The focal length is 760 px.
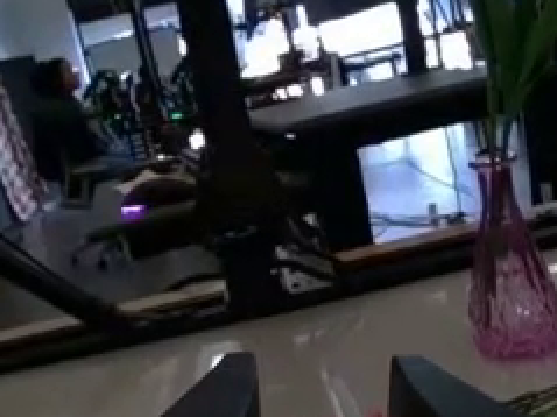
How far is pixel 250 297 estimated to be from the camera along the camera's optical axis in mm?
747

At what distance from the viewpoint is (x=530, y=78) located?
503mm

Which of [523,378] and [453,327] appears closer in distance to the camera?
[523,378]

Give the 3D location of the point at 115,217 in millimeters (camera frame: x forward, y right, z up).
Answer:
(1244, -269, -16)

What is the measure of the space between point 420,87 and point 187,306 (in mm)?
669

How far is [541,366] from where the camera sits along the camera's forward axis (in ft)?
1.74

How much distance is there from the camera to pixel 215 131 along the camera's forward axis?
69.9cm

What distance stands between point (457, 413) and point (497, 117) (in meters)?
0.46

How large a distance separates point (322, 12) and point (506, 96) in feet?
3.60

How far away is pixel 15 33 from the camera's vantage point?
17.414 feet

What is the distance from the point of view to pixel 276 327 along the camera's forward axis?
0.72m

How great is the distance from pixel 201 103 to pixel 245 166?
0.232 feet

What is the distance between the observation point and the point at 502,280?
0.55 meters

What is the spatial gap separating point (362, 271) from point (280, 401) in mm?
248

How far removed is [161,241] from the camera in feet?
3.81

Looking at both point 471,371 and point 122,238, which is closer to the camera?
point 471,371

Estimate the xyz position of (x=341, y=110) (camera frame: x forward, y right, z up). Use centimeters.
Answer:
(119.4, 9.5, 14.9)

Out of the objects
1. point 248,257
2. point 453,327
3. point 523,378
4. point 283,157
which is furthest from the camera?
point 283,157

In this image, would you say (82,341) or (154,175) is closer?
(82,341)

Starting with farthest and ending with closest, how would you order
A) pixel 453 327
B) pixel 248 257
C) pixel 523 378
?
pixel 248 257, pixel 453 327, pixel 523 378

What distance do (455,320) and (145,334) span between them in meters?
0.30

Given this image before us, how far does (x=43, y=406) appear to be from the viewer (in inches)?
25.34

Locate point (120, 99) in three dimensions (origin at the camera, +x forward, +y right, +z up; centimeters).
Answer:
(483.6, -100.7, 68.7)
